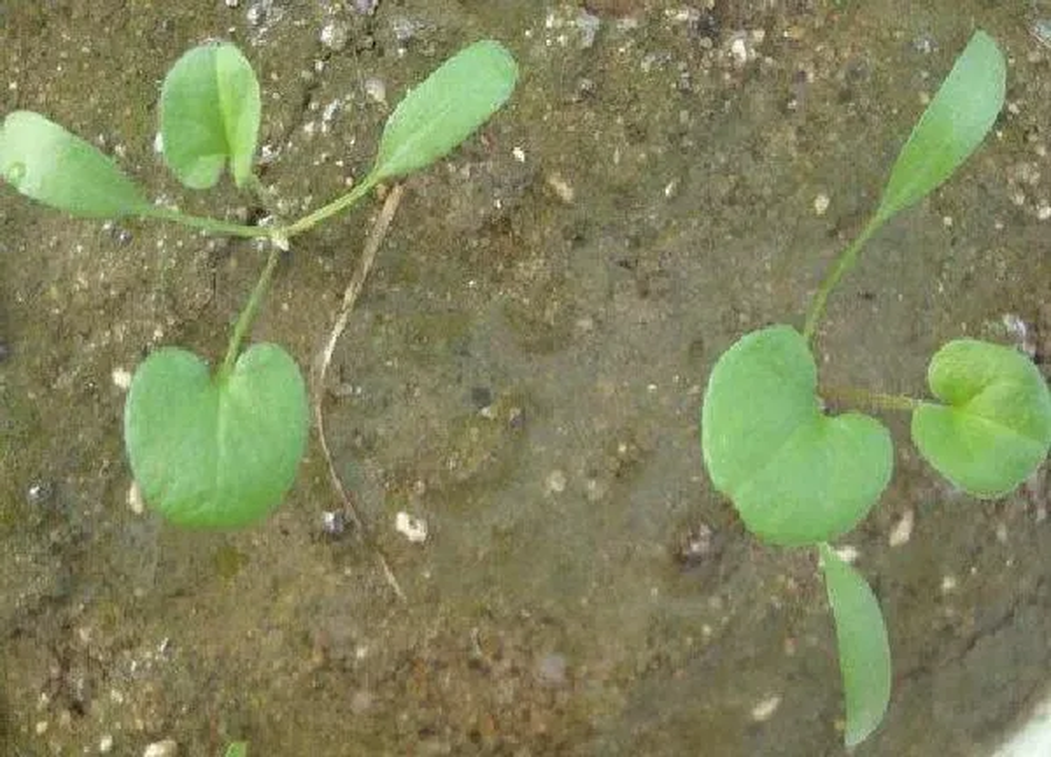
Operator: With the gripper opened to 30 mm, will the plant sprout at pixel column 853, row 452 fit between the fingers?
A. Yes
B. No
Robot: A.
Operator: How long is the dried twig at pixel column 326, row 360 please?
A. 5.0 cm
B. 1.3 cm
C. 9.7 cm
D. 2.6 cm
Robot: D.
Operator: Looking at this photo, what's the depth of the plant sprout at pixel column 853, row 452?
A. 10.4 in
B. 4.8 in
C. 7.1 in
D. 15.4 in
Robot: B.
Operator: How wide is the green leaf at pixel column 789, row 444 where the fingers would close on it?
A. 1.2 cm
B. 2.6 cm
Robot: A.
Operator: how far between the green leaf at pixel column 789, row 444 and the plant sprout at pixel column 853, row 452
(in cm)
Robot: 0.4 cm
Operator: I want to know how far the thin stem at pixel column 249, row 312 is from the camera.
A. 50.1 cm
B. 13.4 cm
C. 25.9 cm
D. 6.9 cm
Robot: B.
